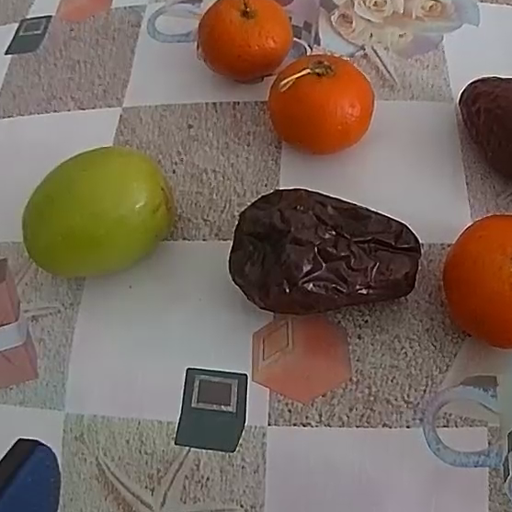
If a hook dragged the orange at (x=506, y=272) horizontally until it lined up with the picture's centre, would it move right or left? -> left
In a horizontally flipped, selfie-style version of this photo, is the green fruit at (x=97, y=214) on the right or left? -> right
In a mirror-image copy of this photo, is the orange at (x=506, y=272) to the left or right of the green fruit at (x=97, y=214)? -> left
